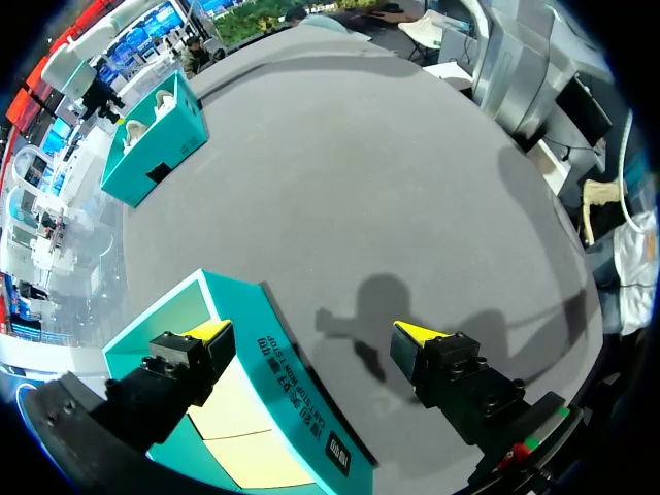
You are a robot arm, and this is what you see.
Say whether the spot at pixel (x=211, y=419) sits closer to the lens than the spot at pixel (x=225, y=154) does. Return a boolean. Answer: true
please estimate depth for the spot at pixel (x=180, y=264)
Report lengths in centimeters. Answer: Its depth is about 36.0 centimetres.
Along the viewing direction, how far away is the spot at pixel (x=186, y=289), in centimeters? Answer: Maybe 19.1 centimetres.
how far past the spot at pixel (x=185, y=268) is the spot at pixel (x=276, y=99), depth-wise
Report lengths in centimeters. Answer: About 8.6 centimetres further away.
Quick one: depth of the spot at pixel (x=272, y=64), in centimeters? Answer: It's about 51.6 centimetres away.
